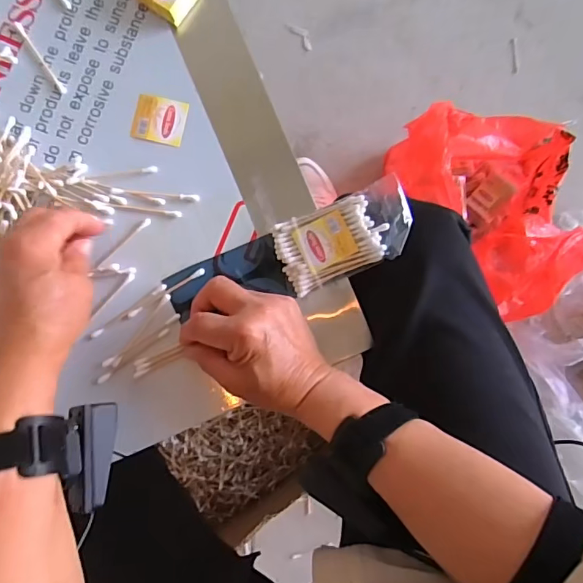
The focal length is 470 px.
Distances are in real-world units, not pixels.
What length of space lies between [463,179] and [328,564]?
2.224ft

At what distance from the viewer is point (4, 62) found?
40.1 cm

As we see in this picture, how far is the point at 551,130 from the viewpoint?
27.83 inches

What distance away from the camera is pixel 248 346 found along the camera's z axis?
331 mm

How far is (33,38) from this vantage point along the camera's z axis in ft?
1.330

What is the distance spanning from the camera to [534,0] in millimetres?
916

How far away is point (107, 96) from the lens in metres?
0.407

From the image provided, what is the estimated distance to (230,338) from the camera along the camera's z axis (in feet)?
1.096

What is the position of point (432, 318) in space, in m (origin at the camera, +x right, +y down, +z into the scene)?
(0.109, 0.021, 0.360)

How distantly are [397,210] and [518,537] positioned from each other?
9.43 inches

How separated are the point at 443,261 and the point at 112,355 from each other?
0.280m

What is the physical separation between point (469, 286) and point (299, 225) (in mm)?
145

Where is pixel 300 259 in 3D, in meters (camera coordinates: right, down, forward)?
(0.008, -0.027, 0.388)

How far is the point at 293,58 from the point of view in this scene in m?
0.898

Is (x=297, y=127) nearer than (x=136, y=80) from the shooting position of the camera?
No

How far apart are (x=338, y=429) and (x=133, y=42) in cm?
36.8

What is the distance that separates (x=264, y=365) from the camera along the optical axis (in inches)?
13.24

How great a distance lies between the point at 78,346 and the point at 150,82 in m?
0.235

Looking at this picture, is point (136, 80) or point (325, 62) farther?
point (325, 62)

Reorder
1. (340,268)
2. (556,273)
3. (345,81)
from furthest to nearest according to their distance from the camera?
(345,81) > (556,273) > (340,268)

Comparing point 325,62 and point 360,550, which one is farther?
point 325,62

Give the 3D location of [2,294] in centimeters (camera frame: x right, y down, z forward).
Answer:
(-18.9, 0.2, 30.6)

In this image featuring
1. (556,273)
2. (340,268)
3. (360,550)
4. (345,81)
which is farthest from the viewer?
(345,81)
